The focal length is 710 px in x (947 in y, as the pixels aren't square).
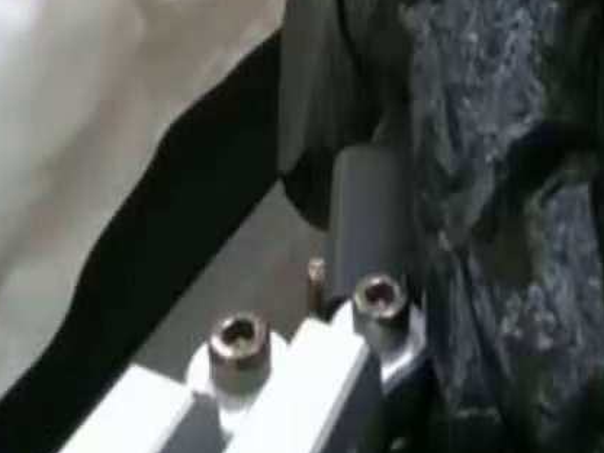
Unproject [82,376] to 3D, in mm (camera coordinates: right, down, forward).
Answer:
(-103, 53, 357)

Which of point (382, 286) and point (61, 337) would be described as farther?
point (61, 337)

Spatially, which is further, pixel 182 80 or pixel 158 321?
pixel 158 321

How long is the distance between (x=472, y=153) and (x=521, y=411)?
25 millimetres

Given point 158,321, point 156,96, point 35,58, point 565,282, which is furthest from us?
point 158,321

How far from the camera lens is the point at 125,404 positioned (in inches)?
3.41

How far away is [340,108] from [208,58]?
0.676 ft

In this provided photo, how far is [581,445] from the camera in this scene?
0.281 ft

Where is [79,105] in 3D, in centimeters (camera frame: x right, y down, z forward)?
(-7.8, -3.3, 26.1)

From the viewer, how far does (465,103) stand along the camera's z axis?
0.305 ft

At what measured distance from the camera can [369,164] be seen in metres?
0.121

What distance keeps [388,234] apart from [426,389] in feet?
0.073

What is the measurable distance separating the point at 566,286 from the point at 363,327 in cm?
2.9

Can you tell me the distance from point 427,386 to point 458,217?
0.064ft

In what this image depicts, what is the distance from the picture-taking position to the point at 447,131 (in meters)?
0.094

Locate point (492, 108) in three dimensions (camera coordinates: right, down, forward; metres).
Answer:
(0.025, -0.012, 0.091)

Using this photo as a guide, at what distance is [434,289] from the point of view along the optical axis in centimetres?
9.4

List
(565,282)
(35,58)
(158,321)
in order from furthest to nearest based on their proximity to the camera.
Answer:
(158,321)
(35,58)
(565,282)

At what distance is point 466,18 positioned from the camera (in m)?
0.095

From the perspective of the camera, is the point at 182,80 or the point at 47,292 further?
the point at 182,80

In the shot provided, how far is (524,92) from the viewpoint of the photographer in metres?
0.090

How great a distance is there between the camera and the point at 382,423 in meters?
0.098

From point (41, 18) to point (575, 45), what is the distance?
0.636ft
